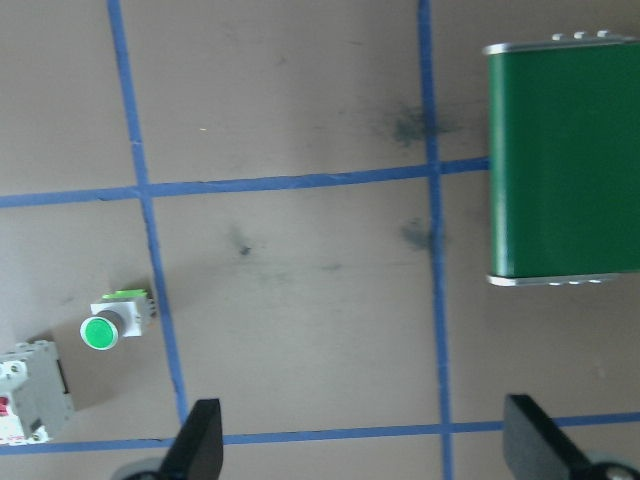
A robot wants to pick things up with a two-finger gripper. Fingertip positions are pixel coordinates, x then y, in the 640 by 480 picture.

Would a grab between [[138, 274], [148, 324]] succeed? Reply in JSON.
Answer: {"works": false, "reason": "slips"}

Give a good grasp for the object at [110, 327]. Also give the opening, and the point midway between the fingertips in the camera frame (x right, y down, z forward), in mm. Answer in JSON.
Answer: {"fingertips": [[112, 288], [121, 345]], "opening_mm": 50, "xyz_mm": [-173, 67, 382]}

